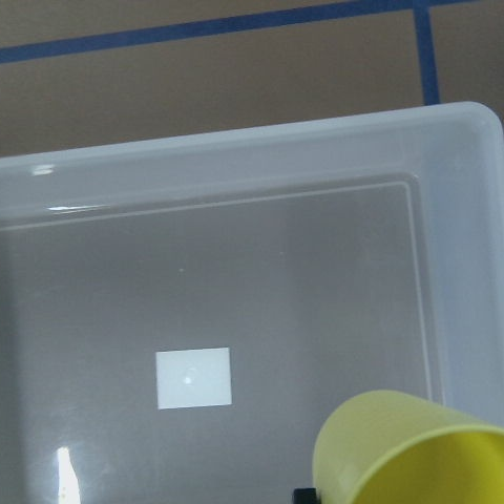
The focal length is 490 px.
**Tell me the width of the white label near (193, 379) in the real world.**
4.5 centimeters

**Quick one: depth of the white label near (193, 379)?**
29.9 centimeters

